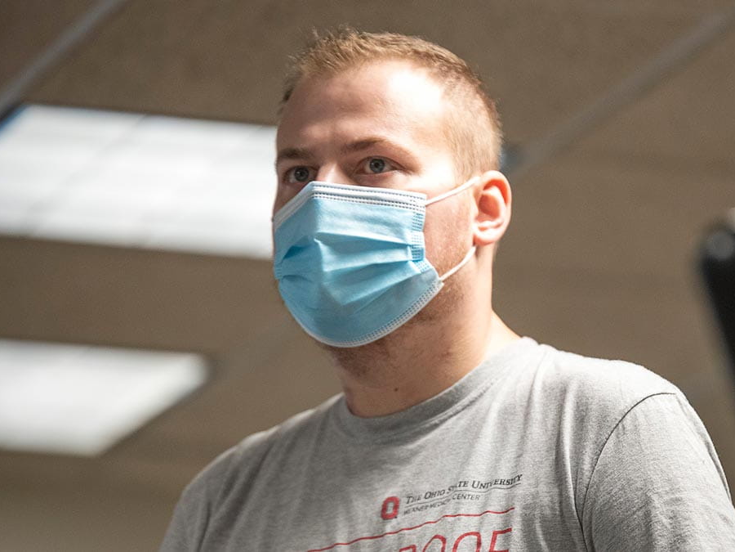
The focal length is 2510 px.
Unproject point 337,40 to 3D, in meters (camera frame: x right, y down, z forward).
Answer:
(-0.04, -0.30, 3.23)

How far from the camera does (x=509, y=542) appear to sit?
2.49 meters

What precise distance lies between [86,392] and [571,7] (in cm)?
613

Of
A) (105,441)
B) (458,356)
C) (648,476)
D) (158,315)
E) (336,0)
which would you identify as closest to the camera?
(648,476)

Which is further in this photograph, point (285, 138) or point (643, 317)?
point (643, 317)

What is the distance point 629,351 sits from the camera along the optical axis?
37.8 ft

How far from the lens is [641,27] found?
7.00 meters

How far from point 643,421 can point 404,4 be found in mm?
4315

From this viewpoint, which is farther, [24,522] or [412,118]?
[24,522]

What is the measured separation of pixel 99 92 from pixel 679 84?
5.71ft

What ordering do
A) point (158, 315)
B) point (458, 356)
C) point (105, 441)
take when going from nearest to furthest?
point (458, 356) < point (158, 315) < point (105, 441)

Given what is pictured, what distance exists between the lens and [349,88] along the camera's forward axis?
10.1 feet

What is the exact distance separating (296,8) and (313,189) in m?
3.63

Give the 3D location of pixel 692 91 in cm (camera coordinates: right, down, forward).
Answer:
(99, -56, 763)

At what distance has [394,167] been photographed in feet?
10.3

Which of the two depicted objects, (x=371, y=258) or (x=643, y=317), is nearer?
(x=371, y=258)

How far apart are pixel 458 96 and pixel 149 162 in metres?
5.11

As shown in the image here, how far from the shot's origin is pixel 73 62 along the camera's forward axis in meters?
7.15

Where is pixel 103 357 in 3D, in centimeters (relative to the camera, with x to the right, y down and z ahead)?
(-121, 37, 1146)

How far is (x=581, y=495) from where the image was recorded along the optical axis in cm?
248

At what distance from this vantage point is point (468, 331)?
301cm

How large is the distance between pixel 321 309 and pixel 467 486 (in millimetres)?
620

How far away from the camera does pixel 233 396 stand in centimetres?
1237
